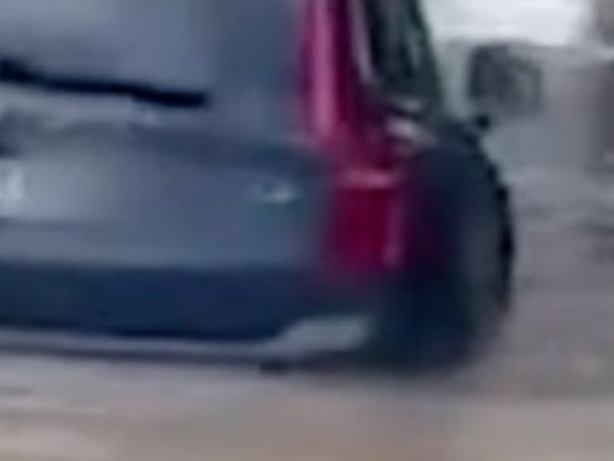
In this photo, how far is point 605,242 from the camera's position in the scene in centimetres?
2229

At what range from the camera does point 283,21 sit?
46.0ft

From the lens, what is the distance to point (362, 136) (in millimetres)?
13989

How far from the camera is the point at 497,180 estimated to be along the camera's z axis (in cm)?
1618

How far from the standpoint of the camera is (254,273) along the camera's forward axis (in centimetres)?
1390

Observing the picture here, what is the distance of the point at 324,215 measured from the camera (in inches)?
546

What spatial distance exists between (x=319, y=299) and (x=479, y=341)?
145 cm

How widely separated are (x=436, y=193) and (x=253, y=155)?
74cm

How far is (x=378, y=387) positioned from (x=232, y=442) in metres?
0.99

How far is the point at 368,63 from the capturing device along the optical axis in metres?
14.2

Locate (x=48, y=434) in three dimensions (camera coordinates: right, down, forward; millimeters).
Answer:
(-563, 445, 13512)

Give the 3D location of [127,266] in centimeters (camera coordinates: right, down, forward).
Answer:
(-40, 8, 1390)

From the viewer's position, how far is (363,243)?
45.7 feet

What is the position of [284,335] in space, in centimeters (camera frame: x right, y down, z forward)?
(-5, 24, 1402)

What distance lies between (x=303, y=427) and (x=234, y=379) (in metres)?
0.32

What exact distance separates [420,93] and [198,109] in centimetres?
134

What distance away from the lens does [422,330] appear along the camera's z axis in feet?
47.9
